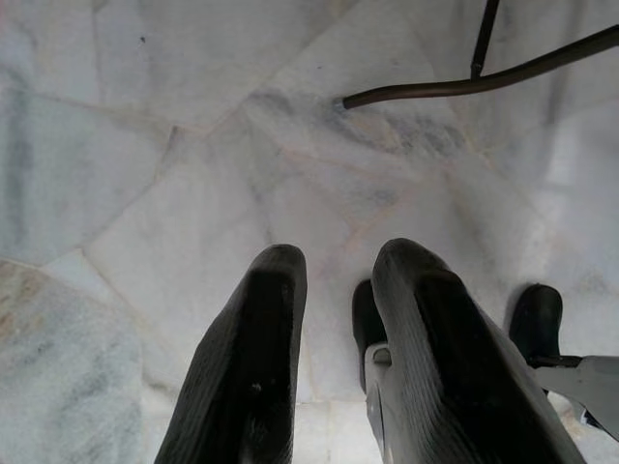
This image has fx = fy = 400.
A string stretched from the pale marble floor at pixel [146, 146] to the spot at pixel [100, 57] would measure 17 centimetres.
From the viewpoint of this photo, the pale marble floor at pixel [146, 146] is 68 centimetres away.
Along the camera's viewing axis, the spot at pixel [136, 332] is 65 centimetres out.
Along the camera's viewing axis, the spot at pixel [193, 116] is 67 centimetres out.
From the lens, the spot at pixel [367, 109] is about 67 centimetres away.
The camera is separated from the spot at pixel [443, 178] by 65 centimetres.
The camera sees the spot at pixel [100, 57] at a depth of 67 centimetres.
